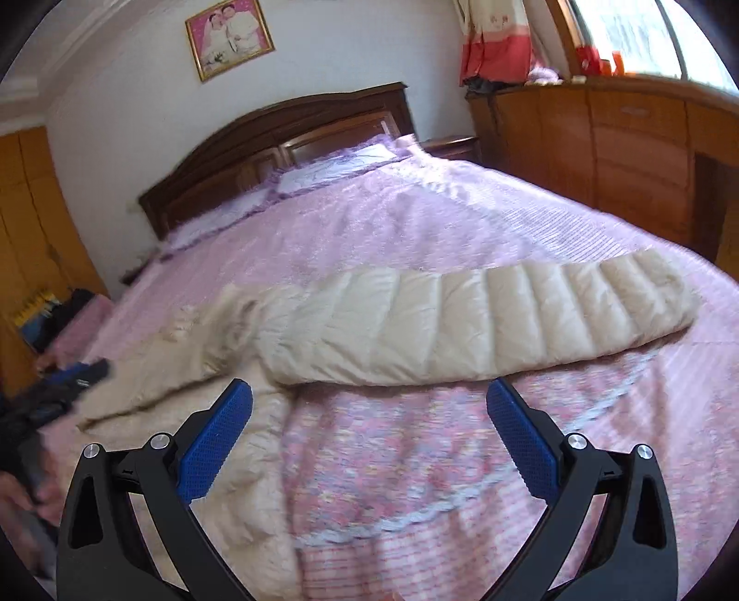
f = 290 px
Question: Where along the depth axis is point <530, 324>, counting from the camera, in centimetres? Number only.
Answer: 21.0

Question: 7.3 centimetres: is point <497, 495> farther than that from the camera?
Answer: Yep

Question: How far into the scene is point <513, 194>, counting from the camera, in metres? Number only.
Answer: 0.499

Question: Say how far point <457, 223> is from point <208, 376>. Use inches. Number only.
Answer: 16.8

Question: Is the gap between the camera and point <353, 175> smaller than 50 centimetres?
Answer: Nope

